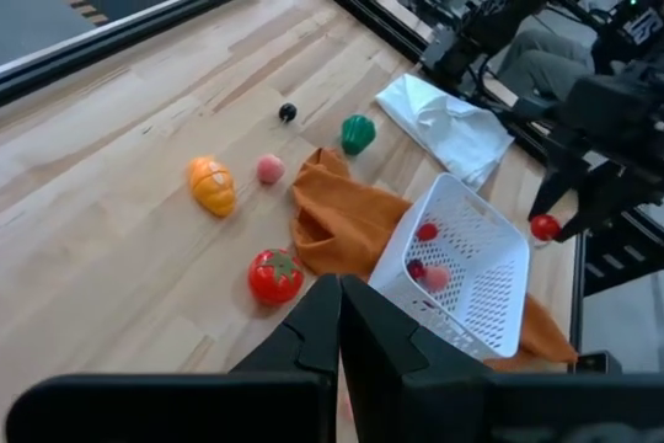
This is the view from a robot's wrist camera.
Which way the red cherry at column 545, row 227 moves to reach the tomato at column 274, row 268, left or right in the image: left.
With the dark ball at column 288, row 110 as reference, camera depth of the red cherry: closer.
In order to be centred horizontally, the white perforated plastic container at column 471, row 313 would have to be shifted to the left.
